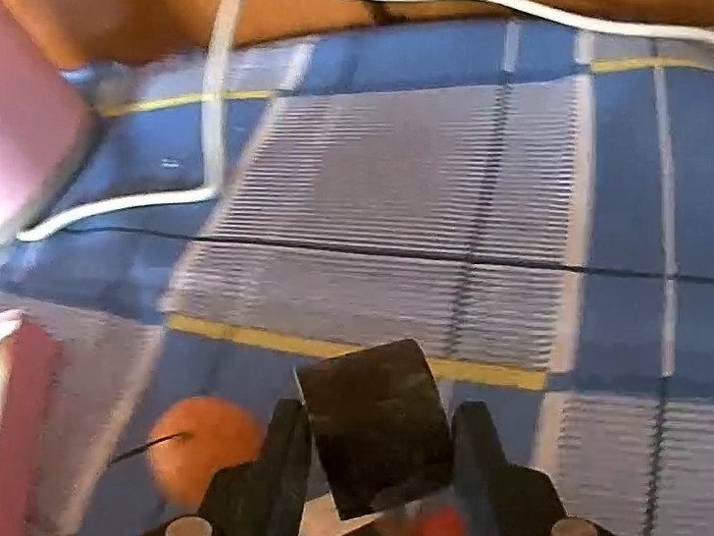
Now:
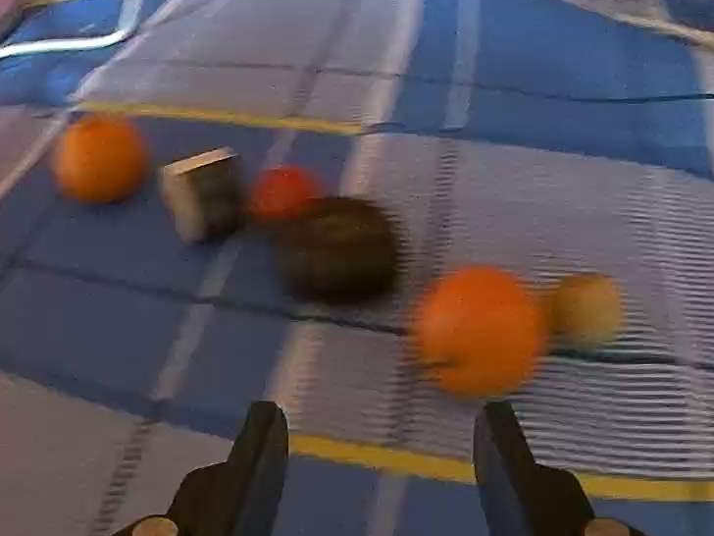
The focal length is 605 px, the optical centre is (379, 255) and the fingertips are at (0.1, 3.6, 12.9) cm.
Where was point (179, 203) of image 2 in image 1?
[315, 531]
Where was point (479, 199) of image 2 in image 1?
[698, 504]
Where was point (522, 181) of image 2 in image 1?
out of view
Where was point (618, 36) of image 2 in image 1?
out of view
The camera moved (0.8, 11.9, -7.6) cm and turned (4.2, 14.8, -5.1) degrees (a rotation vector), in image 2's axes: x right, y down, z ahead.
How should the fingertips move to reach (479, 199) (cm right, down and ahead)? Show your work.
Same point in image 1: (698, 504)
Lens distortion: too large to triangulate
Depth: about 24.5 cm
Right of the camera = (x - centre x) * depth / focal length = (479 - 379) * 24.5 / 605 = 4.0 cm
Down from the camera = (y - centre y) * depth / focal length = (199 - 255) * 24.5 / 605 = -2.3 cm
Offset = (right, down, depth) - fingertips = (4.0, -2.3, 24.5) - (0.1, 3.6, 12.9) = (3.9, -5.9, 11.6) cm
Would closing now pinch that exact spot? no
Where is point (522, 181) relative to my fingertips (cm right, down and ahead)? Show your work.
Same point in image 1: out of view, so can't triangulate
Depth: about 25.1 cm
Right of the camera: about 6.1 cm
Down from the camera: about -3.2 cm
Offset = (right, down, depth) - fingertips = (6.1, -3.2, 25.1) - (0.1, 3.6, 12.9) = (6.0, -6.8, 12.2) cm
Would closing now pinch that exact spot? no
